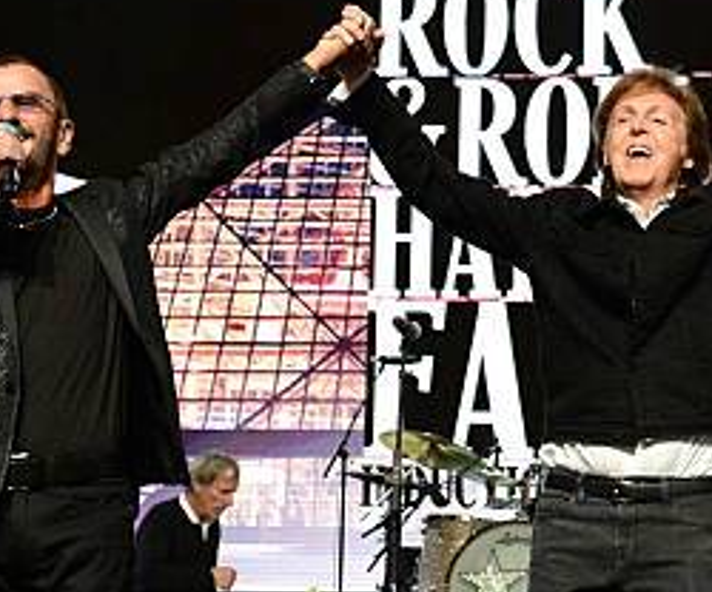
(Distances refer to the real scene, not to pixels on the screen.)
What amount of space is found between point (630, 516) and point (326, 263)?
6.96 metres

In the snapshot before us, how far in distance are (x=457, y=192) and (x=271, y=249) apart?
6.75m

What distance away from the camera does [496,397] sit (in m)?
9.94

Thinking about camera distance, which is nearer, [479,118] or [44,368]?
[44,368]

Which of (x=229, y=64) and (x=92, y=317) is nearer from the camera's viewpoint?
(x=92, y=317)

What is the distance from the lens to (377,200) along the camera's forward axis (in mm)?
10436

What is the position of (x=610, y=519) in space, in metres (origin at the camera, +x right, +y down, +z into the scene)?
(0.47, 0.41, 3.48)

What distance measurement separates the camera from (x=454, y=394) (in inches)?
393

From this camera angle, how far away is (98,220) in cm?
327

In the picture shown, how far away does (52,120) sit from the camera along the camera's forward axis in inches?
129

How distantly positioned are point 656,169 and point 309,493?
6458 mm

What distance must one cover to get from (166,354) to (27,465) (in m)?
0.34

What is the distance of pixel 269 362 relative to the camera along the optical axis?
1009 cm

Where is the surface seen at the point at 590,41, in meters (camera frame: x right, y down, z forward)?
(1.24, -1.34, 10.22)

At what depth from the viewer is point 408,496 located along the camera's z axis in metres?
9.29

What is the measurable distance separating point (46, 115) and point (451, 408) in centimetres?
684

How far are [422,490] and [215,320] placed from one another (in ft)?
5.84

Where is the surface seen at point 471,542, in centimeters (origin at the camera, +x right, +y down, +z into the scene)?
(49, 105, 814)

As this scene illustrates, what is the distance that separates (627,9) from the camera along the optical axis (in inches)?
403

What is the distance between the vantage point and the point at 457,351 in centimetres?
1004

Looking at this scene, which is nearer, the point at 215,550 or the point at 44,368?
the point at 44,368
